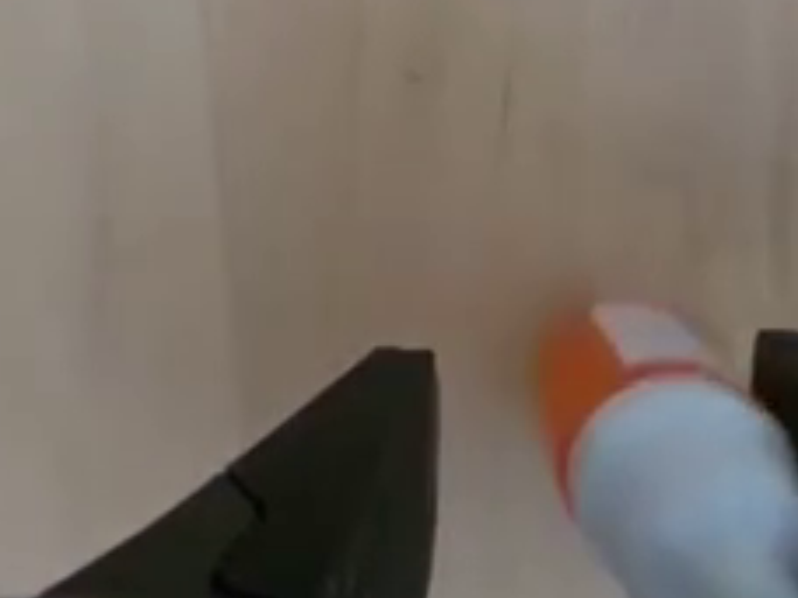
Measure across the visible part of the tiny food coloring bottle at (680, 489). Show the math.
True size ~ 1.6 cm
Edge pixels: (596, 549), (777, 423)
Size in pixels = sqrt((777 - 596)**2 + (549 - 423)**2) = 221 px
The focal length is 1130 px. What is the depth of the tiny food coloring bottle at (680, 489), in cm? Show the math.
Distance from the camera = focal length * true size / size in pixels = 1130 * 1.6 / 221 = 8.2 cm
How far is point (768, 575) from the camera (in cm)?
7.1
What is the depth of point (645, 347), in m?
0.095
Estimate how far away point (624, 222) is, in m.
0.106
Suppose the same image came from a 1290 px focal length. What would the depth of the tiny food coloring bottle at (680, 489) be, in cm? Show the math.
Distance from the camera = focal length * true size / size in pixels = 1290 * 1.6 / 221 = 9.3 cm
